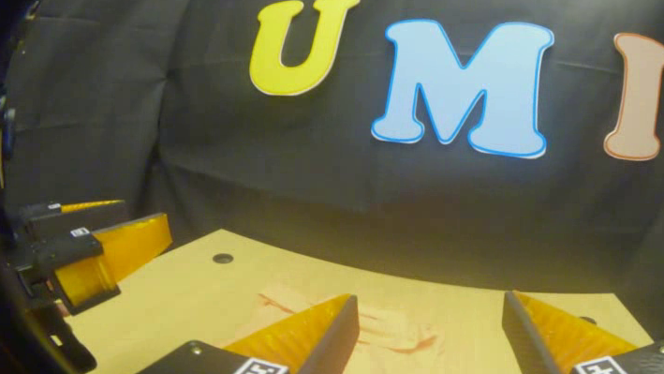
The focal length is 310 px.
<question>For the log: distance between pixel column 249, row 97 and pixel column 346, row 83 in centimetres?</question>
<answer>28.0</answer>
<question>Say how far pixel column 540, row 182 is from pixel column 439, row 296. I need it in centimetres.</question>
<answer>33.8</answer>
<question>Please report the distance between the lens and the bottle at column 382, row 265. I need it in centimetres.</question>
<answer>not visible</answer>
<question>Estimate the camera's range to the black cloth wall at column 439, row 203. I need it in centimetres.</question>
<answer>56.4</answer>
